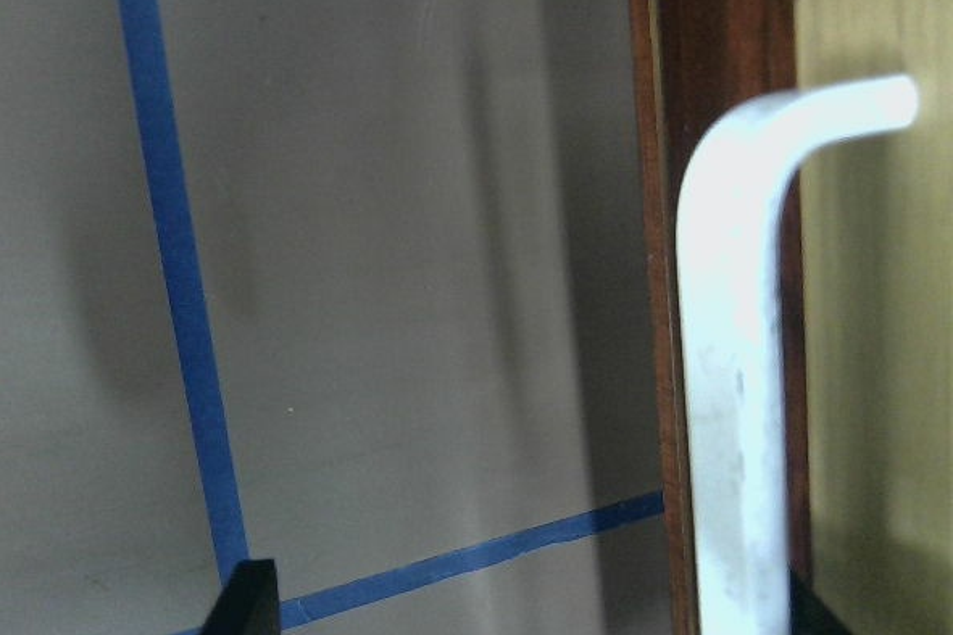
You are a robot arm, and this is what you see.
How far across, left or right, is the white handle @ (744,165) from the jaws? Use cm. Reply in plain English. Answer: The horizontal offset in the image from the tool tip to the white handle @ (744,165) is 3.5 cm right.
